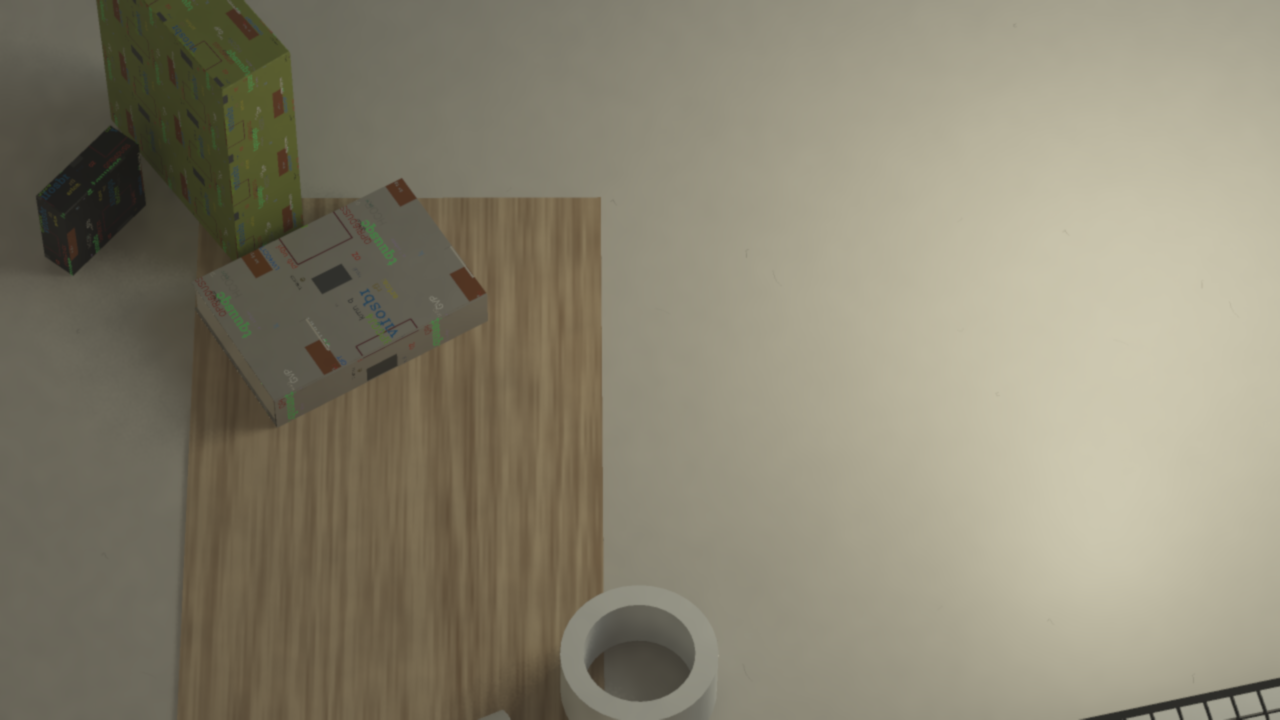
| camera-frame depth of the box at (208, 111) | 3.7 meters. |
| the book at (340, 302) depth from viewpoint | 3.8 meters. |
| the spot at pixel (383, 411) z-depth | 3.8 meters. |
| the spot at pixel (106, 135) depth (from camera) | 3.8 meters. |
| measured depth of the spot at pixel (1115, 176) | 3.9 meters. |
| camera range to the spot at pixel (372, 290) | 3.8 meters. |
